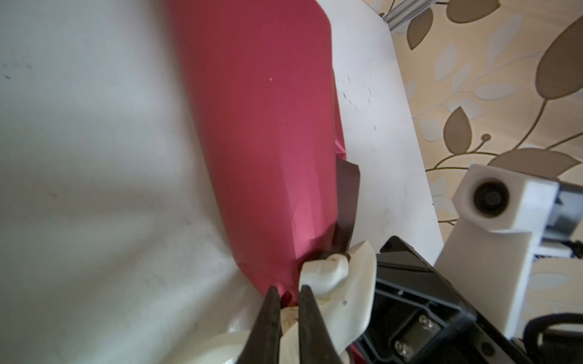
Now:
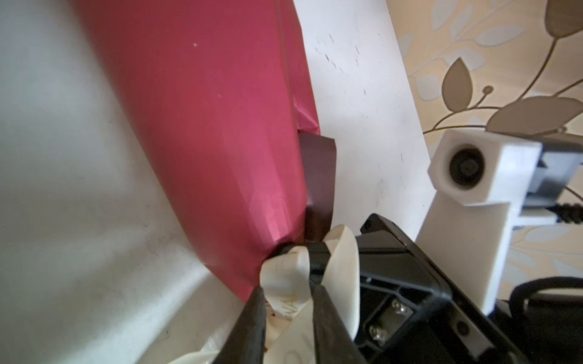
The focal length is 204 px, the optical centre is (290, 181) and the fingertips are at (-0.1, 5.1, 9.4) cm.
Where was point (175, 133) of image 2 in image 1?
[240, 146]
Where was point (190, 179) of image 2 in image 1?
[244, 184]
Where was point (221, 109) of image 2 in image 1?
[280, 132]
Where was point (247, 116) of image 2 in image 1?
[298, 139]
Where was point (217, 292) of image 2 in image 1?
[242, 291]
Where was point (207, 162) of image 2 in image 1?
[263, 171]
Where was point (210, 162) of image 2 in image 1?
[265, 172]
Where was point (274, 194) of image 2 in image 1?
[314, 207]
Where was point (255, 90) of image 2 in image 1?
[306, 119]
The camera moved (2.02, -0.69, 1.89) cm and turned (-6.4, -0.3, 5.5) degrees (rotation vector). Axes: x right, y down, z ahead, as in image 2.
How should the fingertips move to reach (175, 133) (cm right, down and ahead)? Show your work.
Same point in image 1: (240, 146)
Lens distortion: small
Without the rotation = (240, 146) rotated by (6.4, 0.3, -5.5) degrees = (236, 127)
Parallax in x = 236 - 175 = 61 px
Pixels from centre = 236 - 290 = -54 px
Depth = (focal length × move right - pixels from centre × move ahead) / parallax = (204 × 2.02 - (-54) × 1.89) / 61 = (412.08 - (-102.06)) / 61 = 514.14 / 61 = 8.4 cm
Right of the camera = (x - centre x) × depth / focal length = (175 - 290) × 8.4 / 204 = -4.7 cm
Down from the camera = (y - centre y) × depth / focal length = (133 - 181) × 8.4 / 204 = -2.0 cm
Offset = (right, down, depth) - fingertips = (-4.7, -2.0, 8.4) - (-0.1, 5.1, 9.4) = (-4.6, -7.1, -1.0) cm
Between the fingers? no
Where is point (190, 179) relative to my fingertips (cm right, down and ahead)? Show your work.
Same point in image 1: (244, 184)
Lens distortion: small
Without the rotation = (244, 184) rotated by (6.4, 0.3, -5.5) degrees = (244, 166)
Parallax in x = 244 - 190 = 54 px
Pixels from centre = 244 - 290 = -46 px
Depth = (focal length × move right - pixels from centre × move ahead) / parallax = (204 × 2.02 - (-46) × 1.89) / 54 = (412.08 - (-86.94)) / 54 = 499.02 / 54 = 9.2 cm
Right of the camera = (x - centre x) × depth / focal length = (190 - 290) × 9.2 / 204 = -4.5 cm
Down from the camera = (y - centre y) × depth / focal length = (179 - 181) × 9.2 / 204 = -0.1 cm
Offset = (right, down, depth) - fingertips = (-4.5, -0.1, 9.2) - (-0.1, 5.1, 9.4) = (-4.4, -5.2, -0.2) cm
Between the fingers? no
